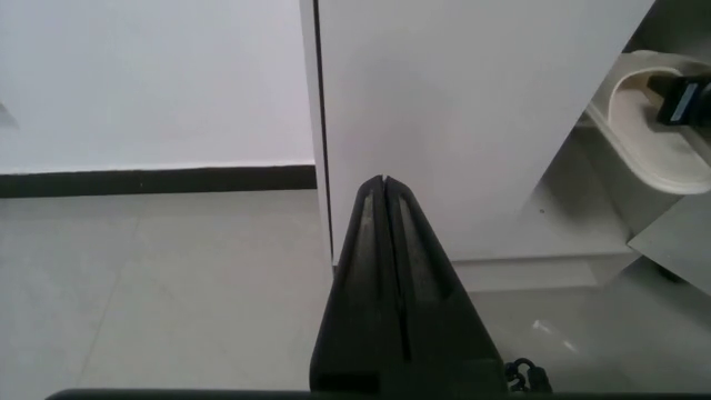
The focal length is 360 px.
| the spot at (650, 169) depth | 0.291 metres. |
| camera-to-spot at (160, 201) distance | 0.645 metres. |
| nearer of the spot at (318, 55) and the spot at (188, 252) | The spot at (318, 55). |
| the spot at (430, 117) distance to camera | 0.280 metres. |
